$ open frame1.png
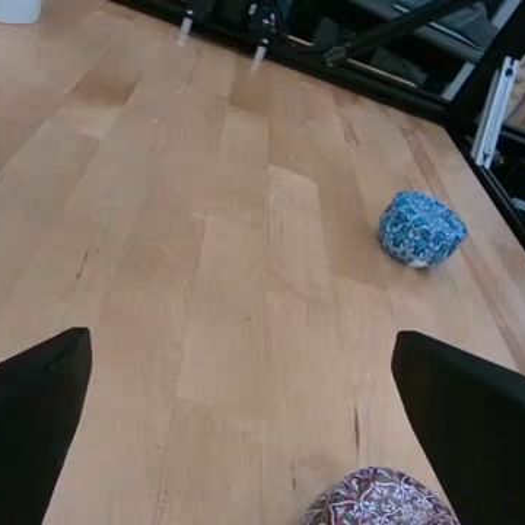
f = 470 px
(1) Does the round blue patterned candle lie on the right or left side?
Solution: right
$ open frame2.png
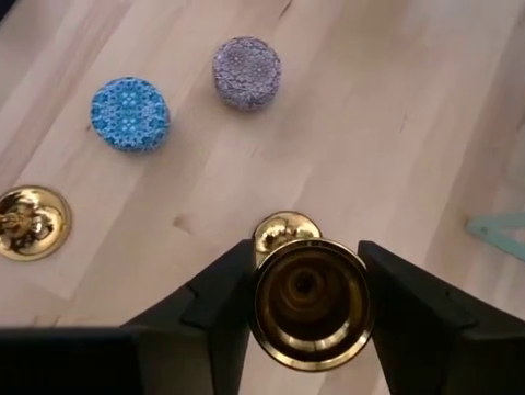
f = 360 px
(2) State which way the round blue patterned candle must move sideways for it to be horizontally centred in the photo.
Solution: right
